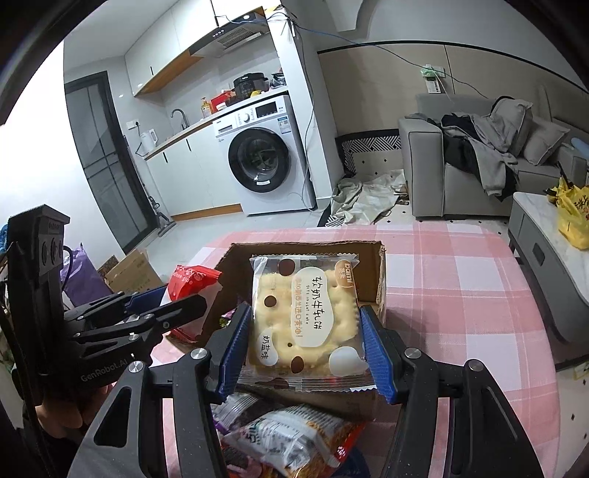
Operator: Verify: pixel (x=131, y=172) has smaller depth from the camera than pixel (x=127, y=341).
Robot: no
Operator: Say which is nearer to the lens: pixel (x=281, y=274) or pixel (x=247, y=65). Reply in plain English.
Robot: Checking pixel (x=281, y=274) against pixel (x=247, y=65), the one with less depth is pixel (x=281, y=274).
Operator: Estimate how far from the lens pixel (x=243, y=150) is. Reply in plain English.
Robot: The scene depth at pixel (x=243, y=150) is 1.74 meters.
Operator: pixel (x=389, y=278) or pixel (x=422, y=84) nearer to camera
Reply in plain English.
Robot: Of pixel (x=389, y=278) and pixel (x=422, y=84), the shallower in depth is pixel (x=389, y=278).
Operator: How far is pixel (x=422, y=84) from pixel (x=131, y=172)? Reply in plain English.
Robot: The direct distance between pixel (x=422, y=84) and pixel (x=131, y=172) works out to 3.26 meters.
